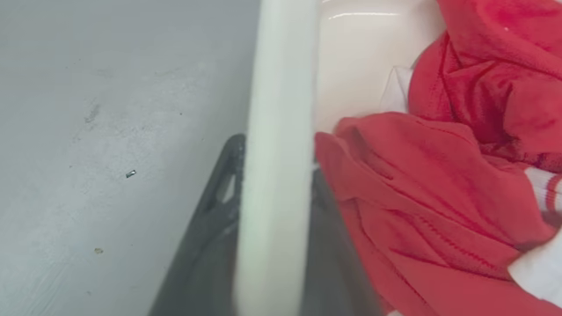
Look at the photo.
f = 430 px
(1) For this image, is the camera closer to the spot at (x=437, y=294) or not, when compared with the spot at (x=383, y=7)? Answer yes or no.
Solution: yes
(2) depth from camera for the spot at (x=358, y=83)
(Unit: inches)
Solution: 9.9 inches
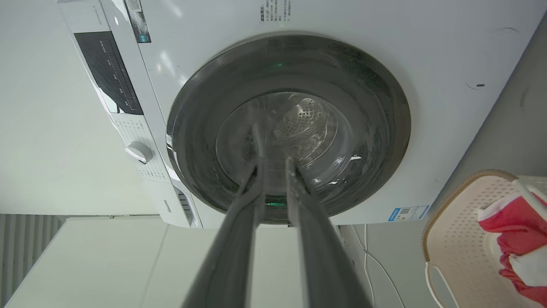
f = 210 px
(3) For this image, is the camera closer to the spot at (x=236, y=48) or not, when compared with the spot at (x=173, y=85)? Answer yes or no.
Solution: yes
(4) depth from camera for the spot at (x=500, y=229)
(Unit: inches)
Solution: 15.7 inches
